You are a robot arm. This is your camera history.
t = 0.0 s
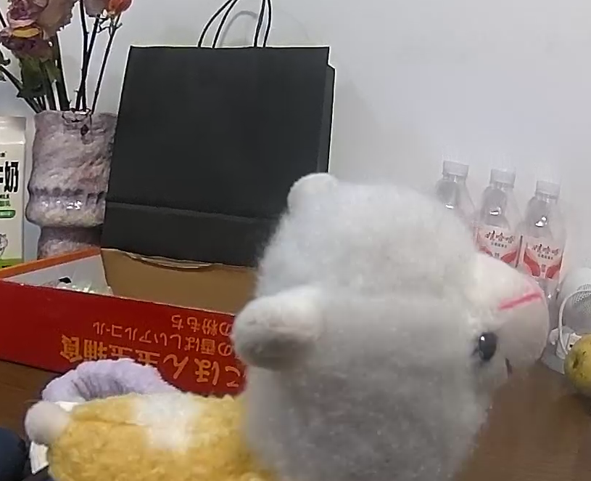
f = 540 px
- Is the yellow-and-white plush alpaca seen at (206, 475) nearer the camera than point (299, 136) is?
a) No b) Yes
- b
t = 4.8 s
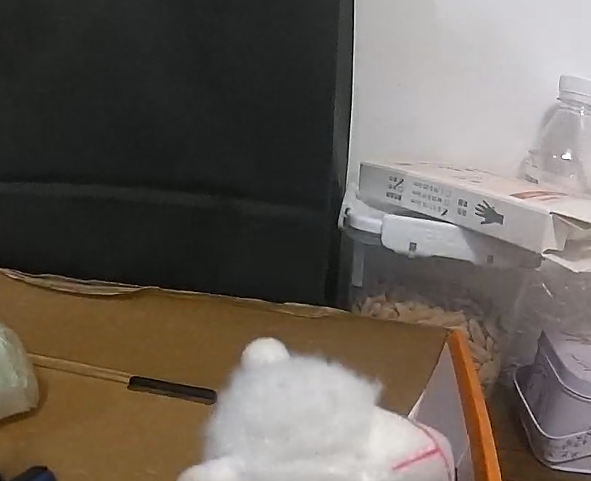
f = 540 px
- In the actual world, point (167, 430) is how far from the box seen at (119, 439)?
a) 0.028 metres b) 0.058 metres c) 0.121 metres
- a
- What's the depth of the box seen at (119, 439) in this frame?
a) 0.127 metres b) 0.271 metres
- b
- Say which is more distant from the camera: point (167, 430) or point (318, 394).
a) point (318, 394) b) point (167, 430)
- b
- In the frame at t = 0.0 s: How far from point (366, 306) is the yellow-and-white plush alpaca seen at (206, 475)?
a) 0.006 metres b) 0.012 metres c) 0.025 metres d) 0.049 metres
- d
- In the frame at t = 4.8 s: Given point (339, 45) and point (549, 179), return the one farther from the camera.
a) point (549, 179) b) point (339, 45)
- a
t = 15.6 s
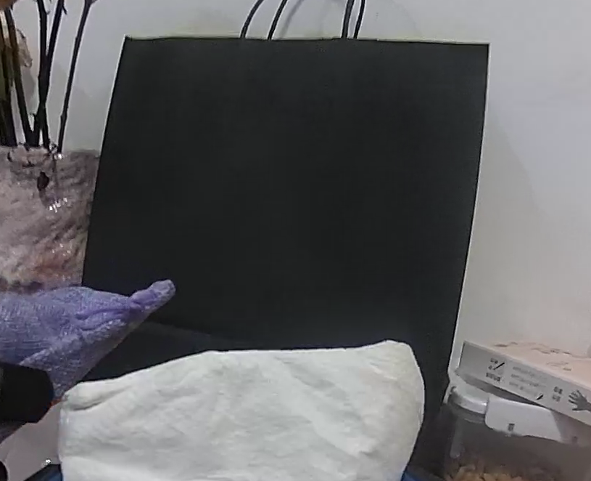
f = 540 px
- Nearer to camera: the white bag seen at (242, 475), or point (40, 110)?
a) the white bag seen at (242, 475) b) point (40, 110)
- a
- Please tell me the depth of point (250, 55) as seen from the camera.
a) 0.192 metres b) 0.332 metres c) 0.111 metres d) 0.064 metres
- b
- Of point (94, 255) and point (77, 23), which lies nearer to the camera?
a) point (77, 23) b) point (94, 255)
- b
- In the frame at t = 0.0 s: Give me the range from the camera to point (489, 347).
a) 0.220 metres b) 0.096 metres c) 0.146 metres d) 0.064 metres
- b
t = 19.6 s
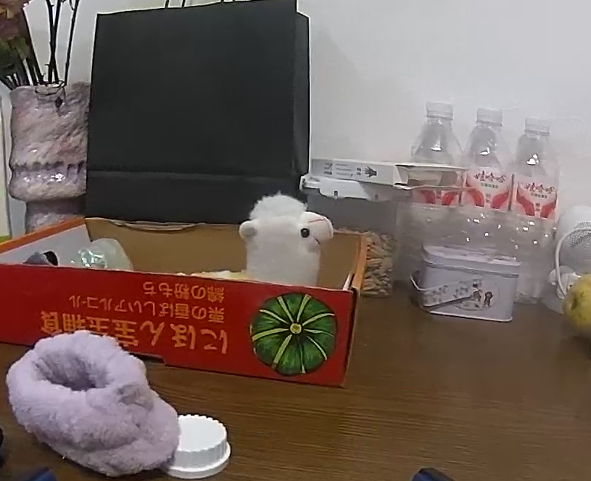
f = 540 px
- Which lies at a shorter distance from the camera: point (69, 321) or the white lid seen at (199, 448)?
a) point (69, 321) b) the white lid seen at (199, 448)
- b
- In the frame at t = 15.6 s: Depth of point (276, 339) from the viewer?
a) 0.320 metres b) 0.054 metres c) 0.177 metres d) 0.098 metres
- a
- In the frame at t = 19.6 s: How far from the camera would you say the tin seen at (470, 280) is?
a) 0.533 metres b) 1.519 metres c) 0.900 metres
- a
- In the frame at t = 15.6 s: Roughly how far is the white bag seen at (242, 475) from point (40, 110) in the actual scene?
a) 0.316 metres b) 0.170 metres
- a
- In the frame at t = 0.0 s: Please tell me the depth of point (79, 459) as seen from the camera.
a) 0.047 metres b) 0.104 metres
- b
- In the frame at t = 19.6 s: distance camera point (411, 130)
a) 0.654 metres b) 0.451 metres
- a
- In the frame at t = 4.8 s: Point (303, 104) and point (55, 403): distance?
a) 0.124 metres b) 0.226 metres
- b
